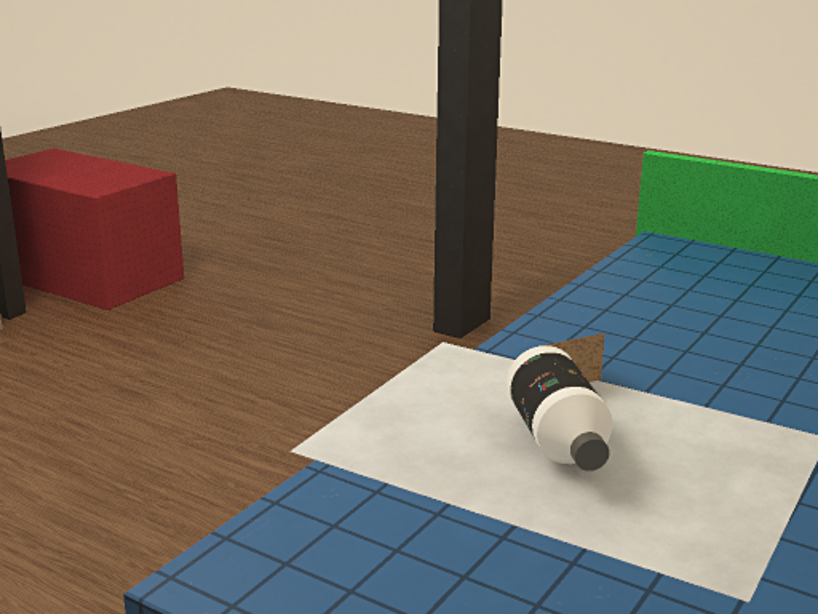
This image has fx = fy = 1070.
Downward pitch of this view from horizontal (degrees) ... 22
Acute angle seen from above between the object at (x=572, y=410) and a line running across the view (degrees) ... 80
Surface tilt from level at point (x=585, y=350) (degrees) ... 90
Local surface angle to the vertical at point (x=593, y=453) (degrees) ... 0
